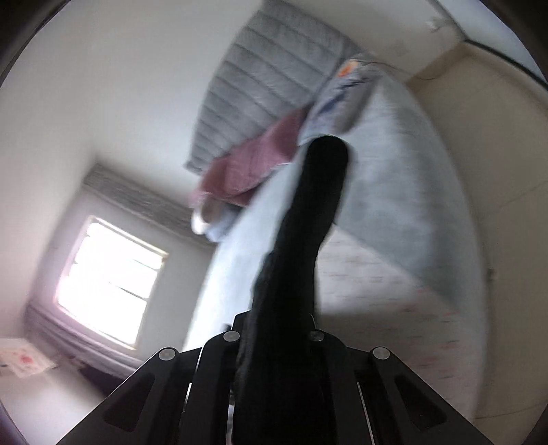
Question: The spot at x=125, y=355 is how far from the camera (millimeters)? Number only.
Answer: 1581

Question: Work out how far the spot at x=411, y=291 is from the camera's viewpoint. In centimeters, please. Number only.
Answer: 20.2

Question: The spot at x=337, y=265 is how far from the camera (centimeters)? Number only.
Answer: 34.8

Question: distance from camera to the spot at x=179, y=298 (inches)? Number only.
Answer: 86.0

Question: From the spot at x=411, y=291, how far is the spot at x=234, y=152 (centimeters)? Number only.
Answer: 138.2

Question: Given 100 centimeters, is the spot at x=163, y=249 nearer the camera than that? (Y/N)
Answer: N

